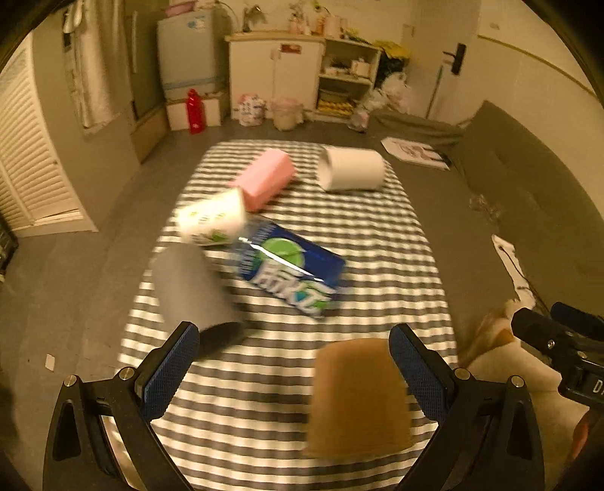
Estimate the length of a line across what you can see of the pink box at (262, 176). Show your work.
Physical size ~ 5.9 cm
Opposite edges: (250, 164), (278, 193)
Size in pixels = sqrt((278 - 250)**2 + (193 - 164)**2) = 40 px
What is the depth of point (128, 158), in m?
1.10
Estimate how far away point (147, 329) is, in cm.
21.3
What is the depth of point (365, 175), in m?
0.34
